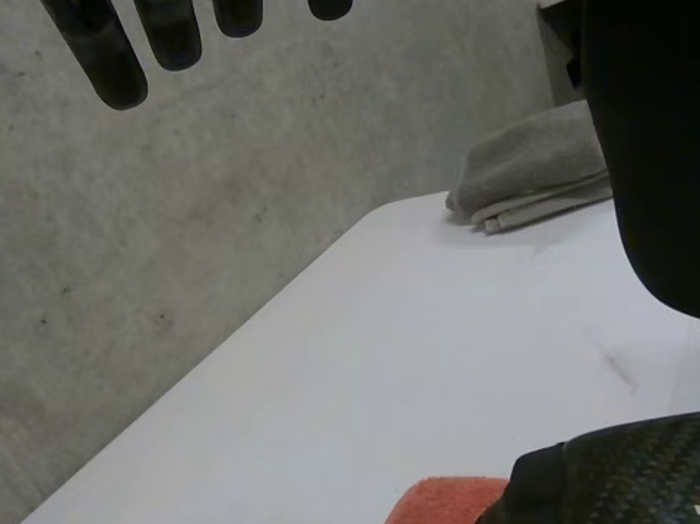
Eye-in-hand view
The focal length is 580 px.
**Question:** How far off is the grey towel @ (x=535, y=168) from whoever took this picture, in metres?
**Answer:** About 0.602 m

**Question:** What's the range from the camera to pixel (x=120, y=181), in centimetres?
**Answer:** About 67.3 cm

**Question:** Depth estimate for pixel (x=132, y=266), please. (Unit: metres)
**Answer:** About 0.677 m

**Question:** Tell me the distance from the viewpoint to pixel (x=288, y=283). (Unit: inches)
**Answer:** About 33.2 in

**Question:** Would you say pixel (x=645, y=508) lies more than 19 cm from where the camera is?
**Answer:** No

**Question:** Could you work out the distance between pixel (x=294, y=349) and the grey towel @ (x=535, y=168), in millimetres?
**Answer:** About 324 mm

